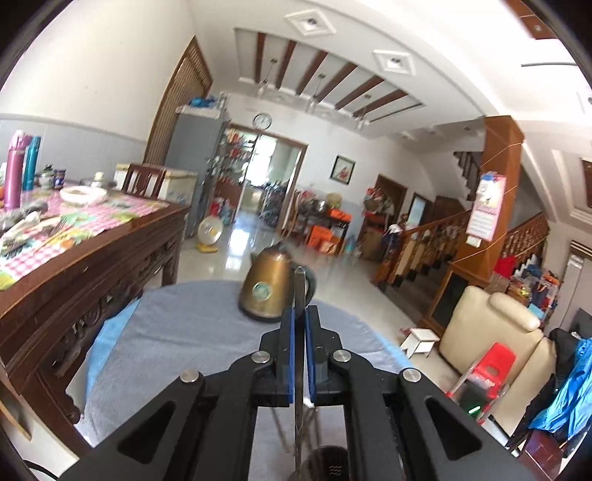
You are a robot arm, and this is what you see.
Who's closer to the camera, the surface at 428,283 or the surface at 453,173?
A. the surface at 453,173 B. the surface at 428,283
B

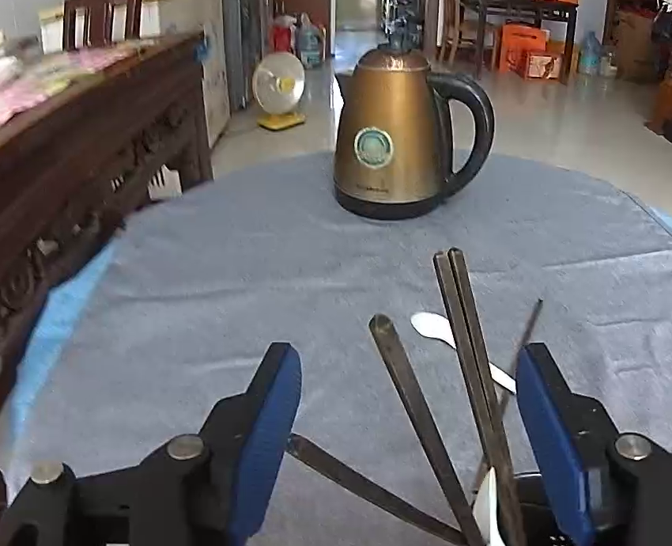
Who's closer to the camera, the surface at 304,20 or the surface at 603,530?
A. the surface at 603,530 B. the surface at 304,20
A

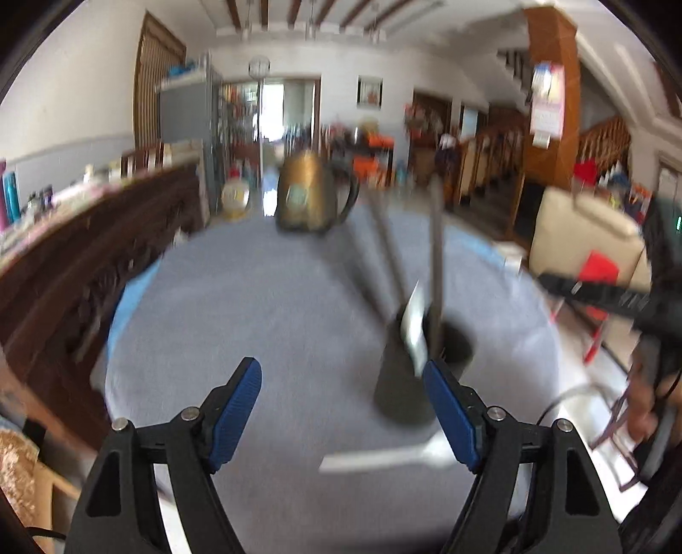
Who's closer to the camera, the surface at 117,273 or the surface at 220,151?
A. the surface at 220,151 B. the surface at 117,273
B

